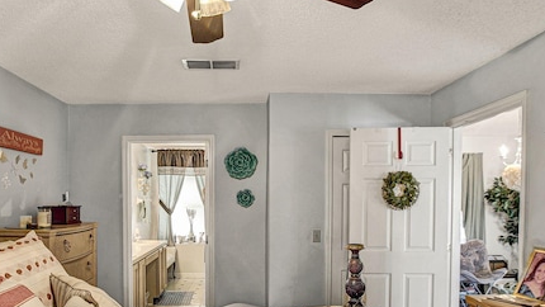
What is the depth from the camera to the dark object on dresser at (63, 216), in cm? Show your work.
Edges: (51, 215), (80, 214)
True span across the view ~ 24.1 cm
Span in pixels = sqrt((80 - 51)**2 + (215 - 214)**2) = 29 px
Focal length ~ 330 px
Distance from the camera = focal length * true span / span in pixels = 330 * 24.1 / 29 = 274.2 cm
